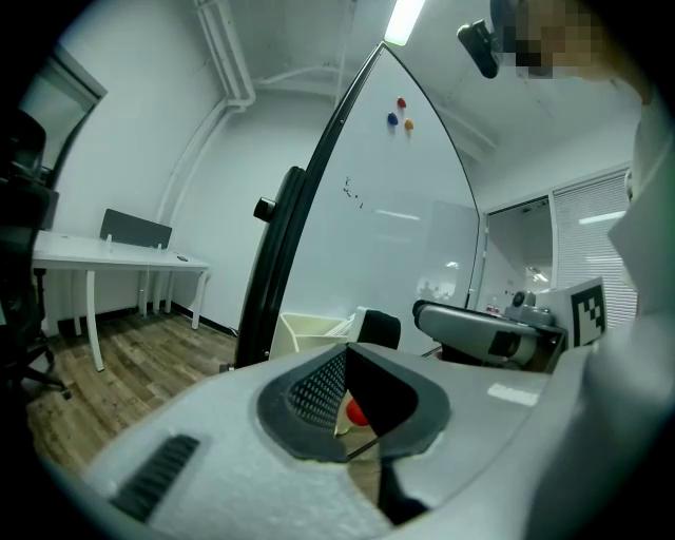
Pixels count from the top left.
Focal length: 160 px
quick q: the spot at (468,155) farther from cam than the spot at (355,199)? (yes/no)
Answer:
yes
For this image, determine the depth of the spot at (211,355). [centimetres] Digits only.
Answer:
112
What distance is the spot at (294,180) from the camera at? [centimetres] Digits only.
Answer:
16
What's the depth of the spot at (336,212) in this frame? [centimetres] Digits only.
Answer:
21
